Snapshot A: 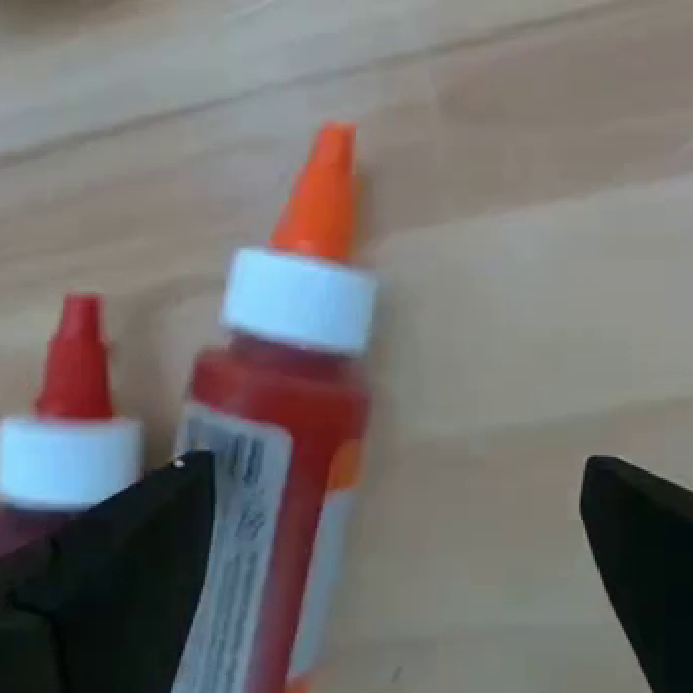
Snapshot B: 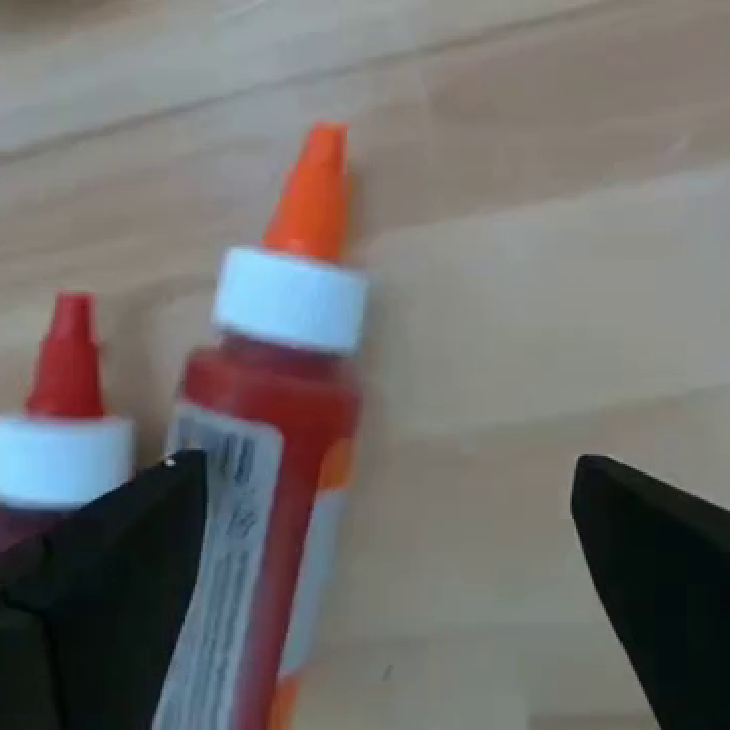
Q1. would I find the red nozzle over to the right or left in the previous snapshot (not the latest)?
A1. left

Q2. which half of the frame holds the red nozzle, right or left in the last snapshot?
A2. left

